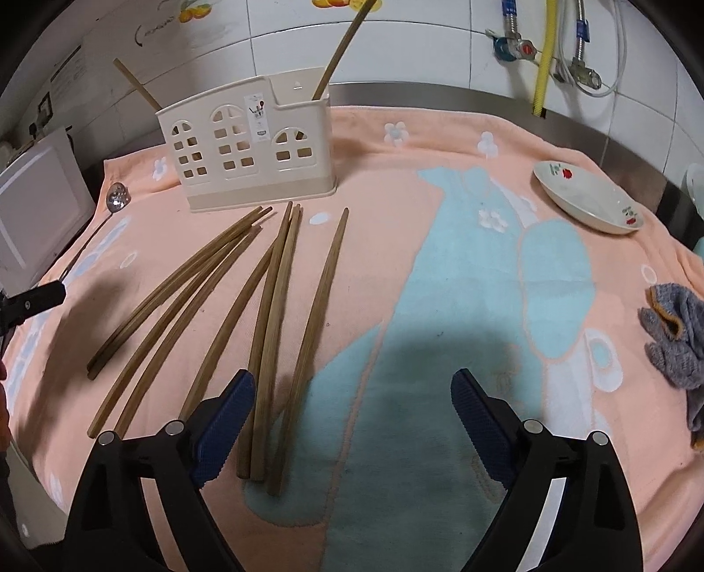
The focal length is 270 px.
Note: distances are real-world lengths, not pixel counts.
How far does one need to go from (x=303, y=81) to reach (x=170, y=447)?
320 mm

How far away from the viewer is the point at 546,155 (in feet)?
0.979

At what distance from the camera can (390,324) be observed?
16.2cm

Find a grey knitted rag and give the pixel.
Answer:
[673,335]

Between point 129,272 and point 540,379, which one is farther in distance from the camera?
point 129,272

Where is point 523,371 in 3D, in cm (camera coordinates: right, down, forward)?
(10.2, 4.2, 13.2)

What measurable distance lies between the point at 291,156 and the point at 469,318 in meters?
0.221

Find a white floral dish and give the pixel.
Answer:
(590, 198)

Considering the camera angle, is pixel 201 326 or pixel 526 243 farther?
pixel 526 243

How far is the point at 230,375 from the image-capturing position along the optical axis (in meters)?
0.143

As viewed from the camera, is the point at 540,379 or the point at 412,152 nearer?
the point at 540,379

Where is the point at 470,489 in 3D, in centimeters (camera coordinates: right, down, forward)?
(5.6, 8.9, 9.5)

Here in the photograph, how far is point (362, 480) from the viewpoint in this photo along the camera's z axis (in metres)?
0.104

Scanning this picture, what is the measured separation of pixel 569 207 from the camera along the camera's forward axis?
229 mm

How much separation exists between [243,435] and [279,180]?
24.1cm

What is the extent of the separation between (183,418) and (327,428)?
0.083 m

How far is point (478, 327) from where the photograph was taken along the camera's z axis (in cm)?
15.6

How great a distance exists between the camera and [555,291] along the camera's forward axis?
6.65 inches

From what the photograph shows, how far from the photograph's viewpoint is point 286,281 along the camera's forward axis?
0.620 feet
